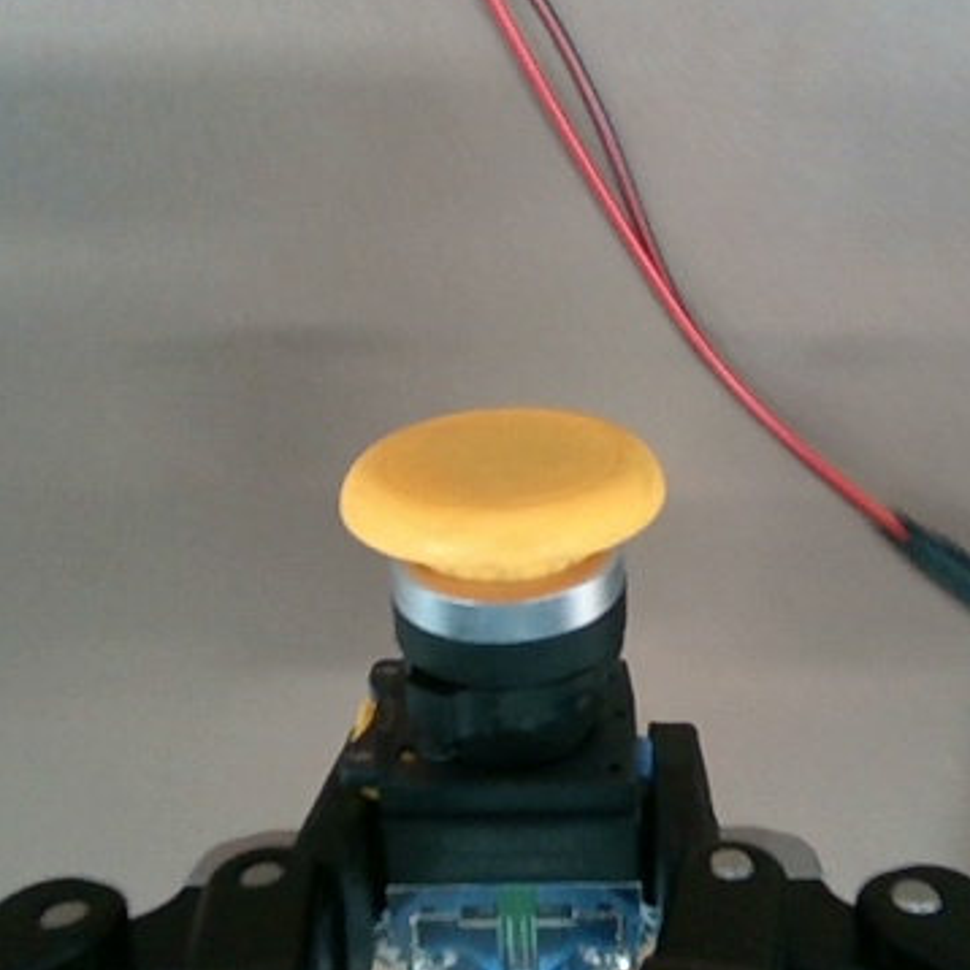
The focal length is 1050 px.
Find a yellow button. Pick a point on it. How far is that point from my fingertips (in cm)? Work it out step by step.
Where the fingertips would meet: pixel (525, 782), depth: about 16.4 cm
Yellow button: pixel (483, 494), depth: about 12.8 cm
Forward = object depth - fingertip depth = 12.8 - 16.4 = -3.6 cm
Right of the fingertips: about -0.3 cm
Down from the fingertips: about -4.9 cm
Straight-line distance = sqrt(forward^2 + right^2 + down^2) = sqrt((-3.6)^2 + (-0.3)^2 + (-4.9)^2) = 6.1 cm
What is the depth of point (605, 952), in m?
0.14
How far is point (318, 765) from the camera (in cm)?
25.7
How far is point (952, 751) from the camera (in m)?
0.26
